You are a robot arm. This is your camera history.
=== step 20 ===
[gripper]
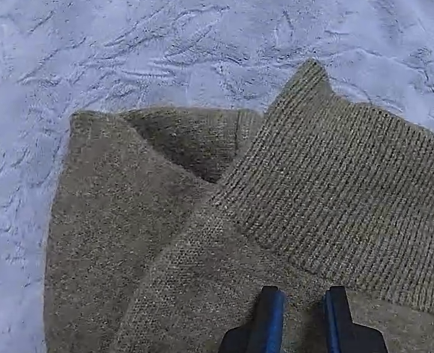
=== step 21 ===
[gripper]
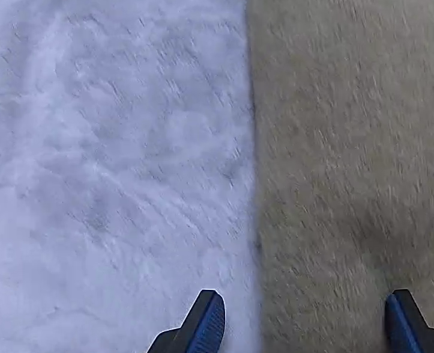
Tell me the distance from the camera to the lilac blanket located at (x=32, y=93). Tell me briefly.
It's about 16.4 centimetres away.
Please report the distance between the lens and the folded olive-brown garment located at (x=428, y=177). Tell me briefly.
12.2 centimetres, roughly.
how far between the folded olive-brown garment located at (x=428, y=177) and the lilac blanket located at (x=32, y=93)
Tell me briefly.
It comes to 18.2 centimetres.
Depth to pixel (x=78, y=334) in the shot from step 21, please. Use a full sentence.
Pixel (x=78, y=334) in the shot from step 21 sits about 13.3 centimetres away.
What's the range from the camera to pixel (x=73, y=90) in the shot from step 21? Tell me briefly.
The depth is 16.3 centimetres.
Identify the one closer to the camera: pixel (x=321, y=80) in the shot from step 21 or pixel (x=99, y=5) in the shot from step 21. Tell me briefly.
That would be pixel (x=321, y=80) in the shot from step 21.
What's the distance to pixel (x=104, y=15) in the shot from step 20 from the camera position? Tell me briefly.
That's 15.8 centimetres.
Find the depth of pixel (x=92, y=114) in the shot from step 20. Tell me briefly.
13.2 centimetres, roughly.
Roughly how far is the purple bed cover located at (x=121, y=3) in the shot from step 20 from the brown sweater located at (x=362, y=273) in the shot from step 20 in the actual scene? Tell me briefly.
Best guess: 16.0 centimetres.
